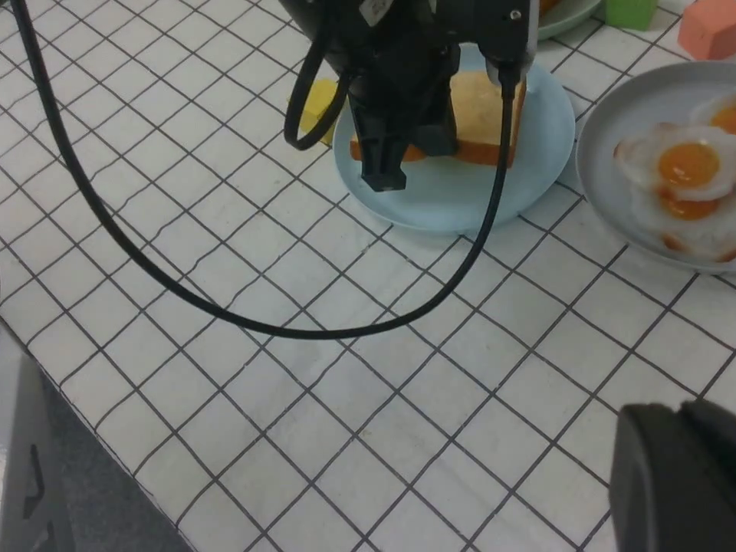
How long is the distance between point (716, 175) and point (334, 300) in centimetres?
27.8

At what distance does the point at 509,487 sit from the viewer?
411 millimetres

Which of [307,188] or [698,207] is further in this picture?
[307,188]

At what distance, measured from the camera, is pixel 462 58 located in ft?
1.918

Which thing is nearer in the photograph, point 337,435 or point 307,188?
point 337,435

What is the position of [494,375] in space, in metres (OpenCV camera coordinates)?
(0.083, 0.065, 0.450)

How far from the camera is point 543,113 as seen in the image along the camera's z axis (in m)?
0.547

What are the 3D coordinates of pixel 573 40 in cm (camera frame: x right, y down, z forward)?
(17.4, -20.0, 59.1)

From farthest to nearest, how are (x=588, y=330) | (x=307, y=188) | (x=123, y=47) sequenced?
(x=123, y=47) → (x=307, y=188) → (x=588, y=330)

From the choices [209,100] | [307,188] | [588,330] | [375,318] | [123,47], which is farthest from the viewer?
[123,47]

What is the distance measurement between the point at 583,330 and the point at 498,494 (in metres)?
0.122

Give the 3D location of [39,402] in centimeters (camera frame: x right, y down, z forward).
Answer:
(-24.8, 9.6, 53.6)

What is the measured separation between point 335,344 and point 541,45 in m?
0.318

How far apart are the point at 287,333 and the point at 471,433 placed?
0.462 feet

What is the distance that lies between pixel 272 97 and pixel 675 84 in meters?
0.334

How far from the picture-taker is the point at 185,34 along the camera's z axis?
2.287ft

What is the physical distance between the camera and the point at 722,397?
0.414 meters

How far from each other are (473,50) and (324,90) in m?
0.130

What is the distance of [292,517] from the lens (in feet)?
1.403

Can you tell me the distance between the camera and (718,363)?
1.395 ft

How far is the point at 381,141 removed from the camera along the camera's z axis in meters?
0.438

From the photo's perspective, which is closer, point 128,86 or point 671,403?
point 671,403

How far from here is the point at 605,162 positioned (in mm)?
513
